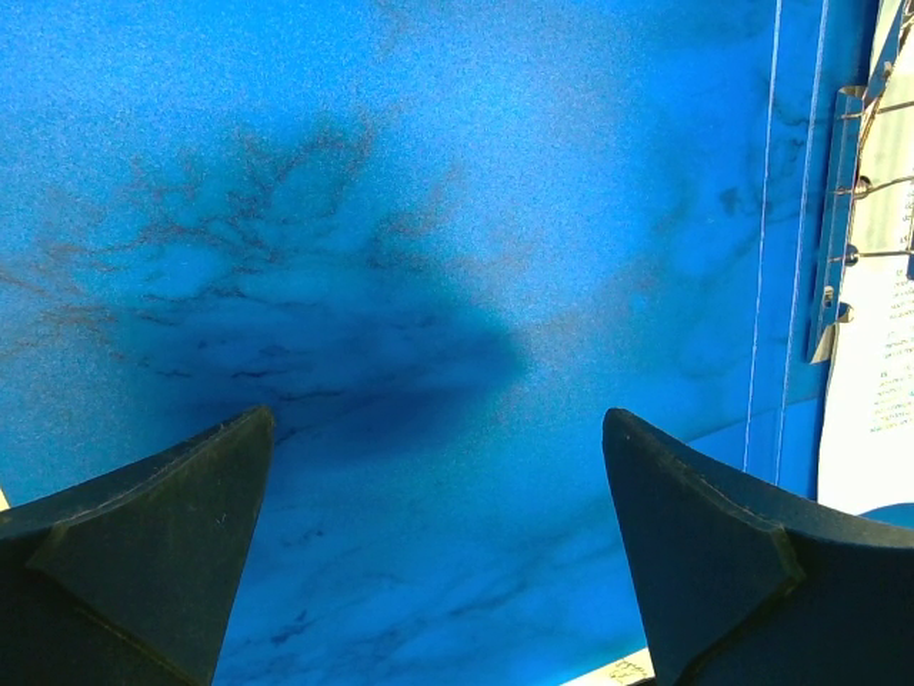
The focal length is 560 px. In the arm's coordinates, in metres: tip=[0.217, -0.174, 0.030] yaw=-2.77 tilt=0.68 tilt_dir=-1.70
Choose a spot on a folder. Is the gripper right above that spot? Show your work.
Folder: pixel (429, 172)
Spot straight below the gripper: (416, 397)
Error right in the picture ≈ 0.005 m
Error up in the picture ≈ 0.063 m
Picture right, in the arm's axes = (cos(yaw), sin(yaw)) = (cos(-2.77), sin(-2.77)) = (-0.932, -0.363)
Picture up, in the arm's axes = (-sin(yaw), cos(yaw)) = (0.363, -0.932)
Move = error right * picture right + error up * picture up = 0.005 * (-0.932, -0.363) + 0.063 * (0.363, -0.932) = (0.018, -0.061) m
Target = tip + move = (0.217, -0.174) + (0.018, -0.061) = (0.235, -0.235) m
Length of the move = sqrt(0.018^2 + (-0.061)^2) = 0.064 m
Lined up (within 0.02 m)? 0.064 >= 0.02, so no
